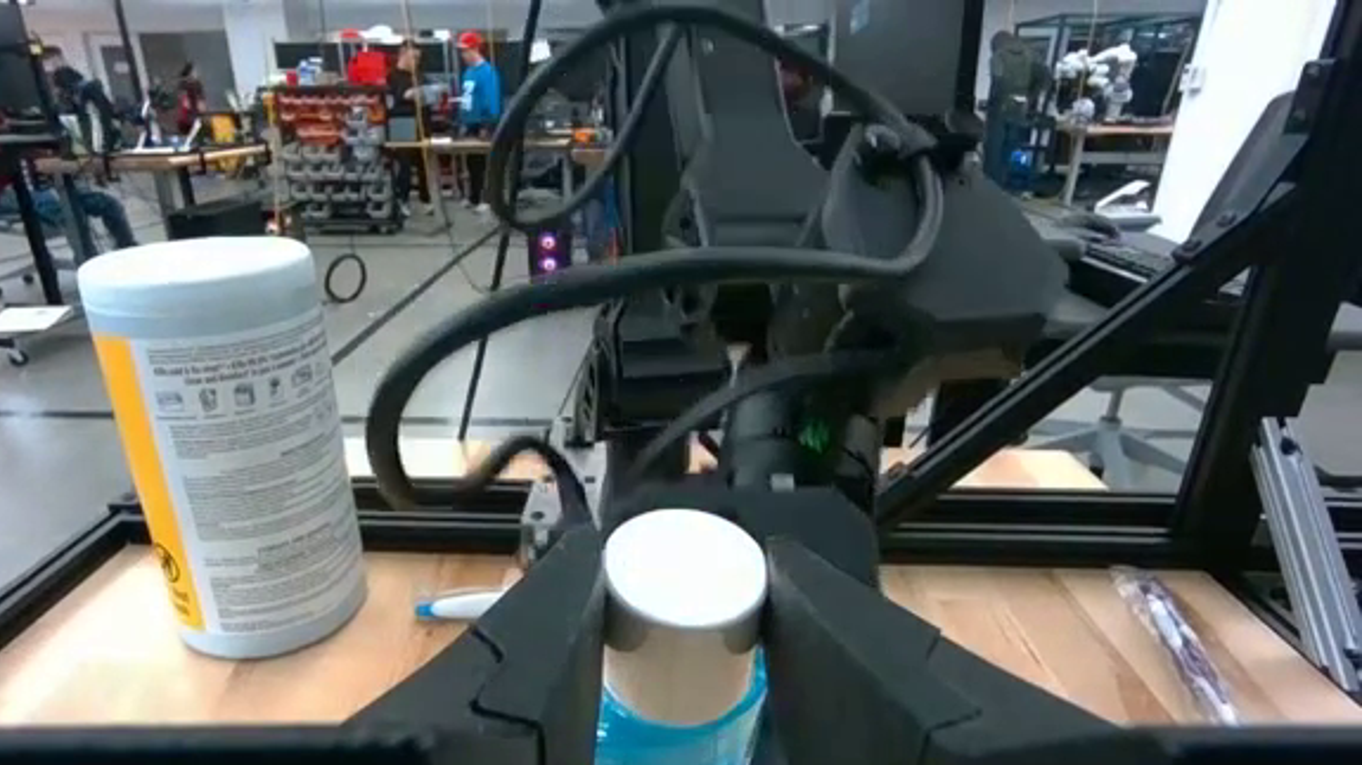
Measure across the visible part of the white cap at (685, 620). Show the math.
Physical span ≈ 2.9 cm
Edges: (685, 510), (685, 725)
Apparent span = 725 − 510 = 215 px
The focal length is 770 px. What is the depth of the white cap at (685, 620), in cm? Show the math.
Distance = focal length × physical span ÷ apparent span = 770 × 2.9 ÷ 215 = 10.4 cm
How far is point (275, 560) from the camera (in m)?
0.404
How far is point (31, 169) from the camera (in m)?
3.747
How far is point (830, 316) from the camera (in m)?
0.218
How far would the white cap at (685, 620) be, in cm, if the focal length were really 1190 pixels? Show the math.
Distance = focal length × physical span ÷ apparent span = 1190 × 2.9 ÷ 215 = 16.1 cm
